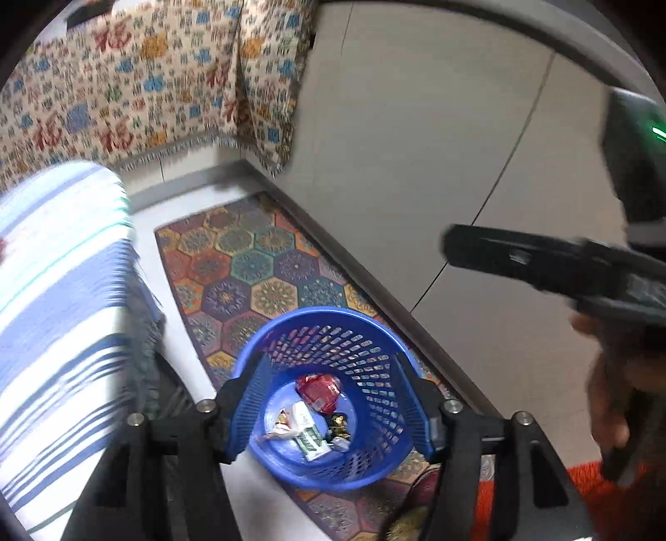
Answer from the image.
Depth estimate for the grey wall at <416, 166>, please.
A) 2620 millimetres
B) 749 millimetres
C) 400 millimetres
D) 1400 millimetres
C)
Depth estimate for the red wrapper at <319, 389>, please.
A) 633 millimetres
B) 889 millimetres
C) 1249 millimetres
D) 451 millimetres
D)
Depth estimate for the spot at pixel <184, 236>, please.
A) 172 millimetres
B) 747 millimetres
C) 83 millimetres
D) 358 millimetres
B)
